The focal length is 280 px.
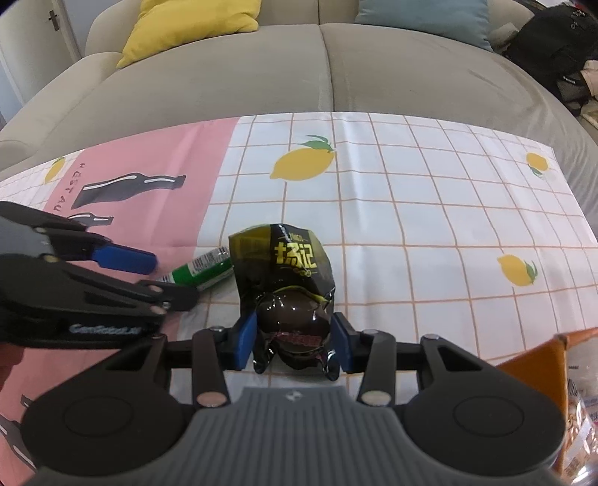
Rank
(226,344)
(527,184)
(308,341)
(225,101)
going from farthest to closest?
(225,101), (527,184), (308,341), (226,344)

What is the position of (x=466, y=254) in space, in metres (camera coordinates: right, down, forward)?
(0.141, 0.002, 0.200)

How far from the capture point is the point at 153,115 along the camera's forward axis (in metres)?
0.37

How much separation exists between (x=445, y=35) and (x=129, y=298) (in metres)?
0.95

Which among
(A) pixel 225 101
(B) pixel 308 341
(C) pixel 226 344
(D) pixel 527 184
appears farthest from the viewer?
(A) pixel 225 101

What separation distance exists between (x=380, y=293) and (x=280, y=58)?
483 millimetres

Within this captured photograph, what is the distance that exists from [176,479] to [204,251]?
7.78 inches

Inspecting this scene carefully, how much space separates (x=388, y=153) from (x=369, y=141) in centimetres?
2.7

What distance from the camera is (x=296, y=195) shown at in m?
0.24

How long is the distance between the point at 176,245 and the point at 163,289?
0.289ft

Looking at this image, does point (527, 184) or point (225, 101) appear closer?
point (527, 184)

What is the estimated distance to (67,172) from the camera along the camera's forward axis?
31.8 centimetres

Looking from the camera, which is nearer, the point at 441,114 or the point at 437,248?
the point at 437,248

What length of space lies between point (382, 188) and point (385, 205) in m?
0.02

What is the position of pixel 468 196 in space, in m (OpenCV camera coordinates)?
(0.171, -0.055, 0.234)

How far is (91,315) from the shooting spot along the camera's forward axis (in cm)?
8.2

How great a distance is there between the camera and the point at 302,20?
680 millimetres

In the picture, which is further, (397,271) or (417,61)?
(417,61)

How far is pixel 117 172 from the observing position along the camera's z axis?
293 mm

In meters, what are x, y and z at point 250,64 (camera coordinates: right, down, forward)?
(-0.081, -0.346, 0.428)

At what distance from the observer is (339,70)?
420 mm

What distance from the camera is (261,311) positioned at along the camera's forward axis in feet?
0.43

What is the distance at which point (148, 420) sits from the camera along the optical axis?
4.6 cm
